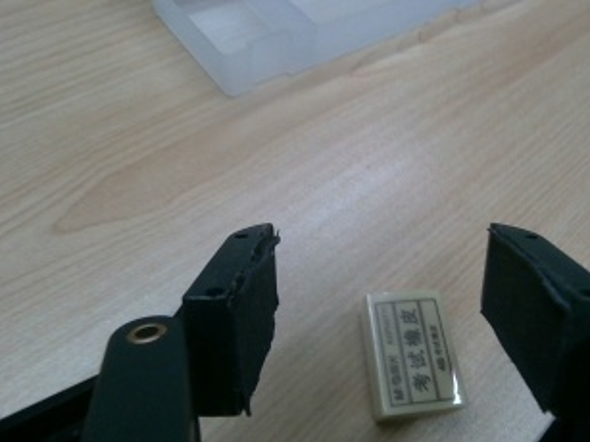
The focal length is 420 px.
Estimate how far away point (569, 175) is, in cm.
16.4
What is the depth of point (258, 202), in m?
0.144
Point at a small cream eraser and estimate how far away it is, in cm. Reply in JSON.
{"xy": [416, 379], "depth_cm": 10.9}
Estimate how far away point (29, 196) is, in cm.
13.6
